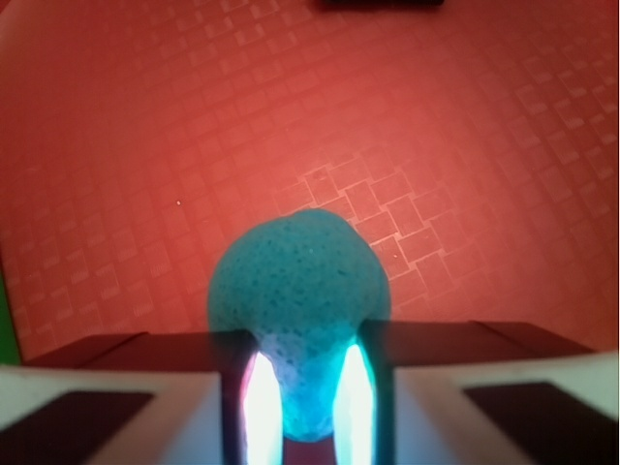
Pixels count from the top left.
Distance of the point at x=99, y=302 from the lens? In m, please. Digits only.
0.089
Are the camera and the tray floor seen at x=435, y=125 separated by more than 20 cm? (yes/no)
no
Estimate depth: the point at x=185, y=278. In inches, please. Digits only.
3.4
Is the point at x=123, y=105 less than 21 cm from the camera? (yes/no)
yes
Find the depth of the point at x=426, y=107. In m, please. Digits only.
0.089
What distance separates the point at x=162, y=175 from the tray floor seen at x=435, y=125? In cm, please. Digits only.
8.0
